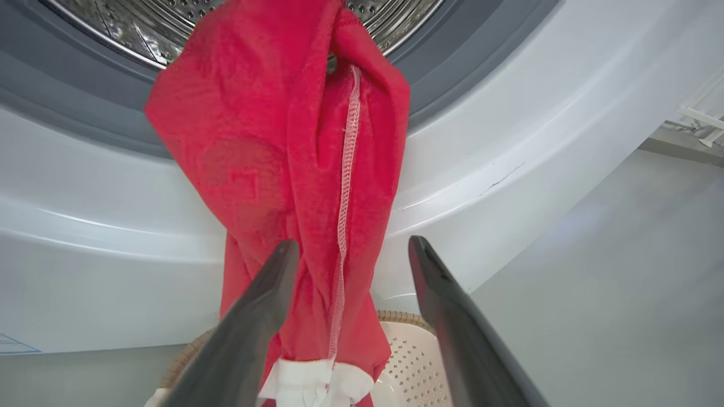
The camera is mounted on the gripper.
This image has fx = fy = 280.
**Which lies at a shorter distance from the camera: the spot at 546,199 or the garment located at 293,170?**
the garment located at 293,170

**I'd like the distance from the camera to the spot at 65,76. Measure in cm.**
14.7 centimeters

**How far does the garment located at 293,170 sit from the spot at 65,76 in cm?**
15.0 centimeters

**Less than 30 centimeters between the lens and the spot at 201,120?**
yes

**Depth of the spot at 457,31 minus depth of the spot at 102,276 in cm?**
-4.6 centimeters

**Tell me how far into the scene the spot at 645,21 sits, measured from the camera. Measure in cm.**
13.5 centimeters

